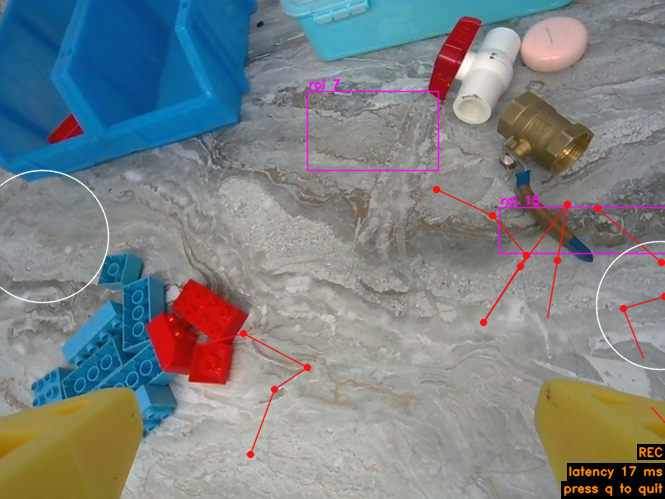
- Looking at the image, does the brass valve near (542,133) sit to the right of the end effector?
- Yes.
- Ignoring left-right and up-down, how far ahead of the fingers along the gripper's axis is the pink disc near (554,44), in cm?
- Approx. 29.4 cm.
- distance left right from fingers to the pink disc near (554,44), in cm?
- Right: 17.8 cm.
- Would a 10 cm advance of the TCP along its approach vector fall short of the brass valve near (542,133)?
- Yes.
